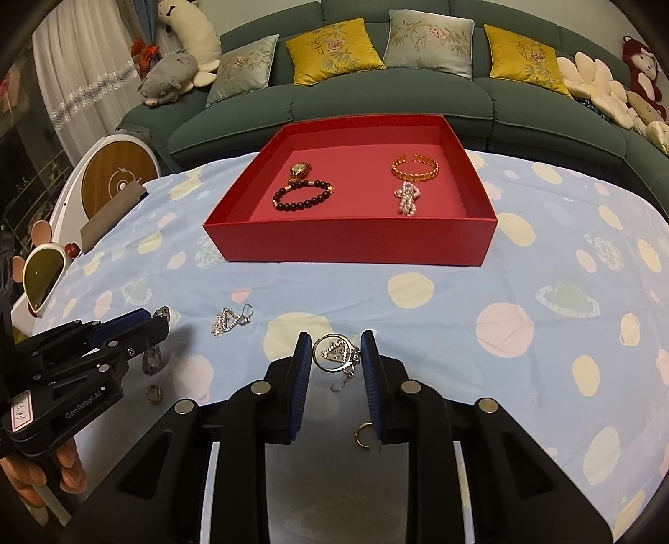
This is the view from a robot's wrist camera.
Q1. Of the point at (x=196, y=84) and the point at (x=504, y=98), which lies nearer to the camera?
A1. The point at (x=504, y=98)

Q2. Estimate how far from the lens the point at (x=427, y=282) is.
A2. 18.9 cm

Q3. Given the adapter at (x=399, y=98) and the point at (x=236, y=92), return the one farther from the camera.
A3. I can't see the adapter here.

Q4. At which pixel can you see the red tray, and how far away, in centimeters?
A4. (x=346, y=247), 19.9 cm

